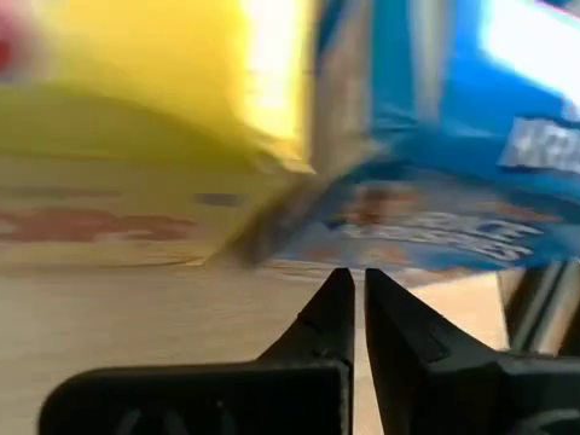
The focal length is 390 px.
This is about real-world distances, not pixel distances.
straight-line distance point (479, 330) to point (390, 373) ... 14cm
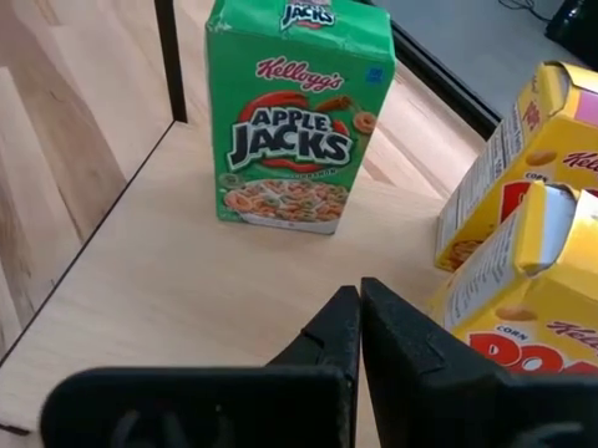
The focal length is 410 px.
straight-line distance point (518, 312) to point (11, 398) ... 21cm
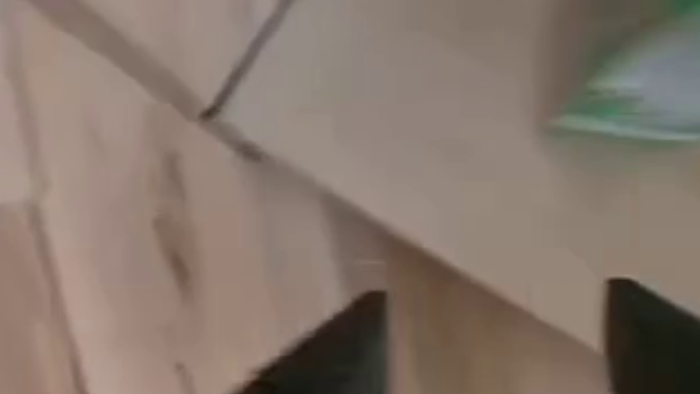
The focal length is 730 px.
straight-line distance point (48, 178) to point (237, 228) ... 7cm
